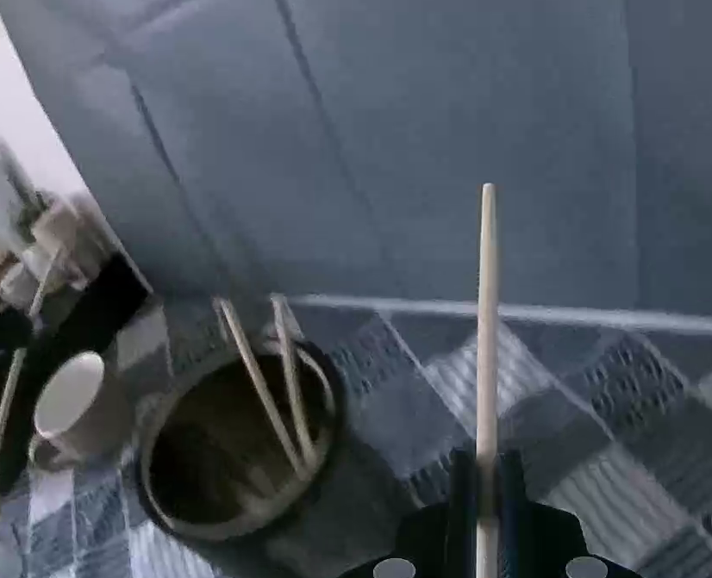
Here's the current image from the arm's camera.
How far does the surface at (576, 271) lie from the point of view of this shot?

About 36.9 centimeters

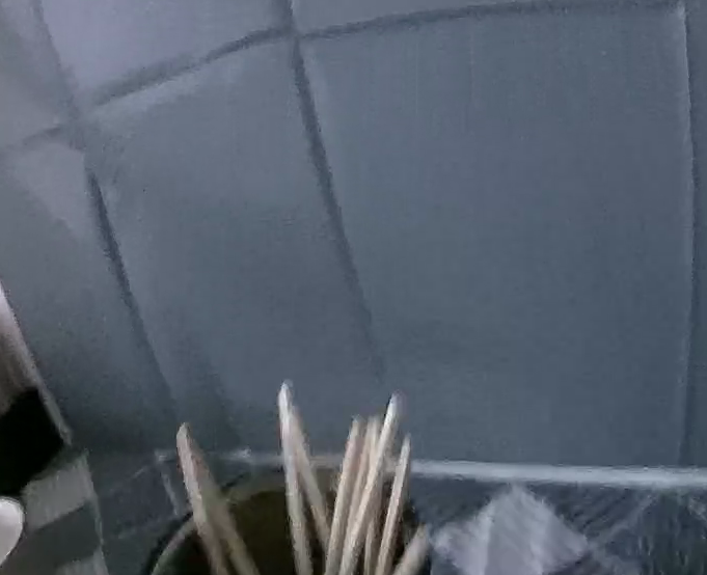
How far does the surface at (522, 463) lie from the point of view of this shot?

About 43.3 centimeters

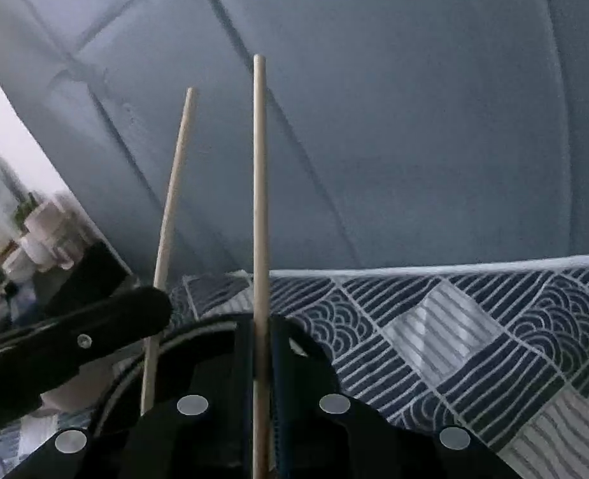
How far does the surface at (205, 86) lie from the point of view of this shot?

About 29.7 centimeters

